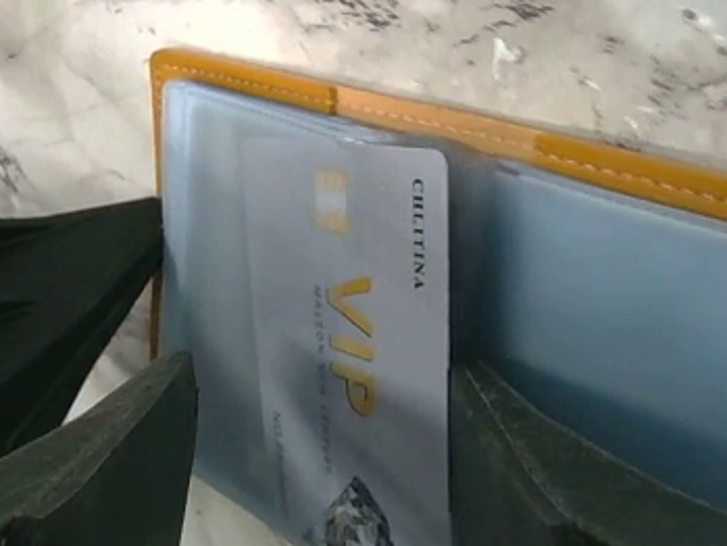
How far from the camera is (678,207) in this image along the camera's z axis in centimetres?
11.6

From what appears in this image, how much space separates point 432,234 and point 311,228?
28mm

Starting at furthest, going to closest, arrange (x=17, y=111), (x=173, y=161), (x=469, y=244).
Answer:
(x=17, y=111) → (x=173, y=161) → (x=469, y=244)

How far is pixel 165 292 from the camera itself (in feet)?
0.633

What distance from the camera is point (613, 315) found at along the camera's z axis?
4.79 inches

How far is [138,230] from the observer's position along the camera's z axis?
18.8 centimetres

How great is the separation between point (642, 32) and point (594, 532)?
0.079 metres

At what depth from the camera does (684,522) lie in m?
0.072

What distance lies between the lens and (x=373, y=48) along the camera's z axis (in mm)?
151

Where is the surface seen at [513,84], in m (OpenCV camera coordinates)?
(0.025, -0.031, 0.134)

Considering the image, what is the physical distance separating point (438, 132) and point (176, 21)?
78 mm

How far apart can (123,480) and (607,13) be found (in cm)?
9.4

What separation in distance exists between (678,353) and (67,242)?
13.2cm

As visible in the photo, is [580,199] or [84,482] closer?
[84,482]

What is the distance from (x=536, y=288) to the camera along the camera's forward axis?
0.130 meters

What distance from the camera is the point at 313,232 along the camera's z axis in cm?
15.2

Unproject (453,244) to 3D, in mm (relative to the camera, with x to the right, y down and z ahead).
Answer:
(15, -5, 139)

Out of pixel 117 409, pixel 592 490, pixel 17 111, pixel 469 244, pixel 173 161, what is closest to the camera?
pixel 592 490

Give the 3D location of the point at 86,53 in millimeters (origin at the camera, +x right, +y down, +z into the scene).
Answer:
(-73, -58, 213)

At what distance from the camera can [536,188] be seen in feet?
0.415

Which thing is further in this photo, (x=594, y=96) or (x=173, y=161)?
(x=173, y=161)

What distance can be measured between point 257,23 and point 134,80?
0.048 meters
